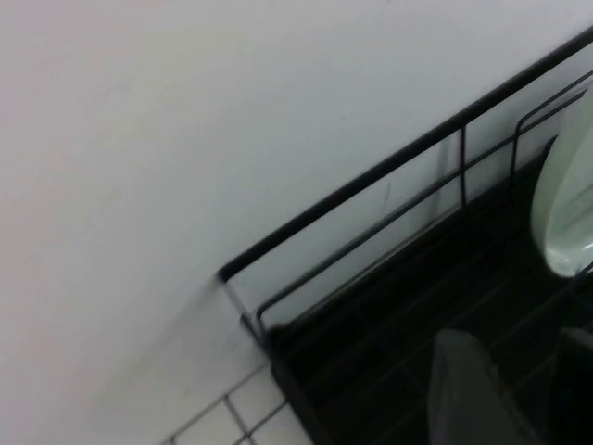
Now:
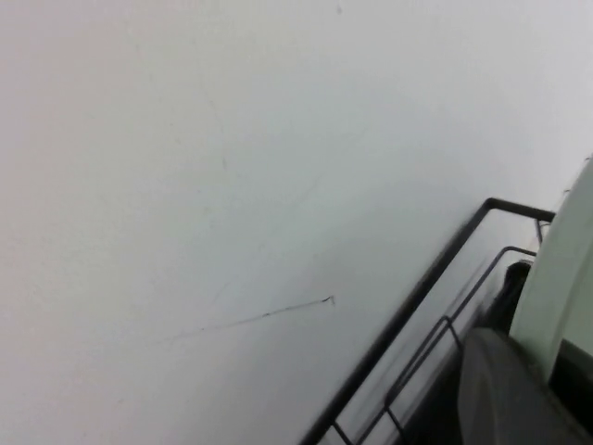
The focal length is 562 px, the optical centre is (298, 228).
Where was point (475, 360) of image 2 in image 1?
on the gripper
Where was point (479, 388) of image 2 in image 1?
on the gripper
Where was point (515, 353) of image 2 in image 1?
on the gripper
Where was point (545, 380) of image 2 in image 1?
on the gripper
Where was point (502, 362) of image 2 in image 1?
on the gripper
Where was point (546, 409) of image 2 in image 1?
on the gripper
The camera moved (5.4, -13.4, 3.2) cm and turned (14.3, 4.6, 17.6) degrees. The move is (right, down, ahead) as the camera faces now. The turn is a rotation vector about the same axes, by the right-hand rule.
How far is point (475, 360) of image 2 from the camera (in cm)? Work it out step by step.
In image 1: it moves with the camera, so can't triangulate
Estimated depth ≈ 11.1 cm
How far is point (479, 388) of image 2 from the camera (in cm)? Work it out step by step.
In image 1: it moves with the camera, so can't triangulate
Estimated depth ≈ 10.8 cm
